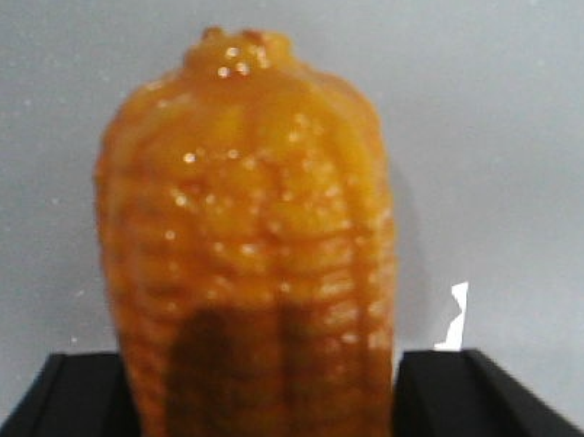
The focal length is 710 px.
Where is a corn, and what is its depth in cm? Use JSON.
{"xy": [246, 209], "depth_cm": 8.8}
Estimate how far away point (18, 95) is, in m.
0.131
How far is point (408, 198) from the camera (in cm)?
13.5
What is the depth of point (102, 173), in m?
0.100
